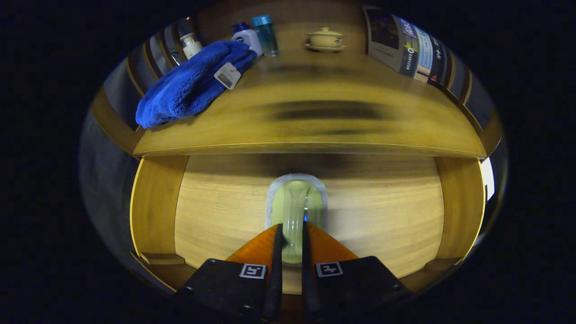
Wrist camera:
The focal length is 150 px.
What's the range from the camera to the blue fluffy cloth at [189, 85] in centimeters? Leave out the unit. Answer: 9.6
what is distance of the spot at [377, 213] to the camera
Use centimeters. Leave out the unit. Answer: 16.4
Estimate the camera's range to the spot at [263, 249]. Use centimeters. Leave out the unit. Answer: 8.6
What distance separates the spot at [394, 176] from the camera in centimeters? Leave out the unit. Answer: 18.2
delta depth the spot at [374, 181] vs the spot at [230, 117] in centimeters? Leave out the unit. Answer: 6.0
